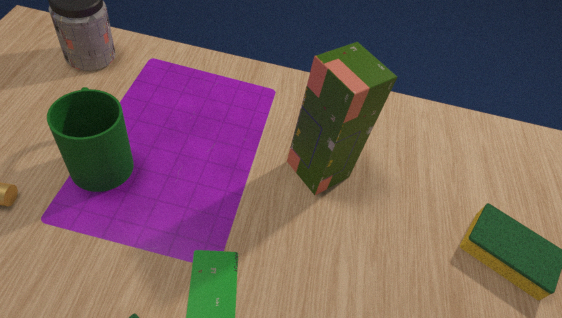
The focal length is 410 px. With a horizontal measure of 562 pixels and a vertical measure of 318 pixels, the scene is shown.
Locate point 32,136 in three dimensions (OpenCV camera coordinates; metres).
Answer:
(-0.345, -0.032, 0.567)

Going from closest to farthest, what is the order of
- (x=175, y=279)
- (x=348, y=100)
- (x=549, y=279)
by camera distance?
1. (x=348, y=100)
2. (x=175, y=279)
3. (x=549, y=279)

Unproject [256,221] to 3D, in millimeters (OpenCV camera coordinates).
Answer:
(-32, 82, 537)

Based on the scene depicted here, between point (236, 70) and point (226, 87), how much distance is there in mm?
49

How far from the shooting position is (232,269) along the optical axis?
0.49 m

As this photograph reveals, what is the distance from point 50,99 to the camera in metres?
0.61

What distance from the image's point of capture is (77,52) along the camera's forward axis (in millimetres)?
625

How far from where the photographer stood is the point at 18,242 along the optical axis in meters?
0.47

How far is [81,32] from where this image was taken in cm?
60.0

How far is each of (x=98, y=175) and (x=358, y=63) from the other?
13.40 inches

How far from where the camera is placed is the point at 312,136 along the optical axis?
522mm

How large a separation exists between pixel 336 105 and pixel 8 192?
401 millimetres

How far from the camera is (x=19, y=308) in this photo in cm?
43.1

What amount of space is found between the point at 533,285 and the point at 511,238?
0.06 meters

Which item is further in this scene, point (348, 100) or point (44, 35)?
point (44, 35)

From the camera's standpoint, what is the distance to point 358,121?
48.0cm

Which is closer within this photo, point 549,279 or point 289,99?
point 549,279
